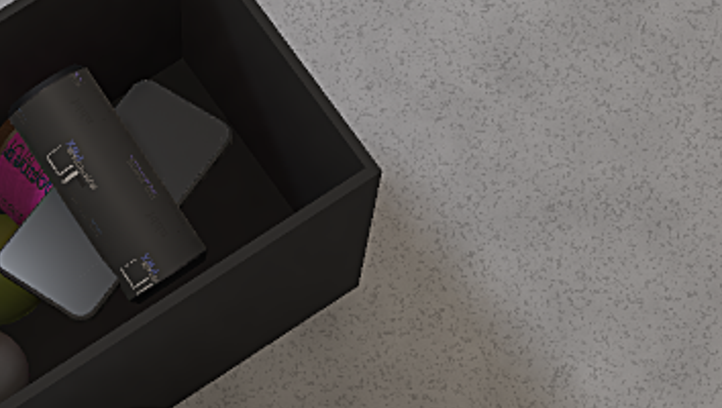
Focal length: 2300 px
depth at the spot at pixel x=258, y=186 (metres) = 1.49
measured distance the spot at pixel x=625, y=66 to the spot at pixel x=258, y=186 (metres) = 0.26
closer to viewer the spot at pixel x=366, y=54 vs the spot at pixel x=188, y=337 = spot at pixel x=188, y=337
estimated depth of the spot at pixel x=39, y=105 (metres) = 1.28
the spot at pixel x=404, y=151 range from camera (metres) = 1.51
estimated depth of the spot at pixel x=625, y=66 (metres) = 1.54
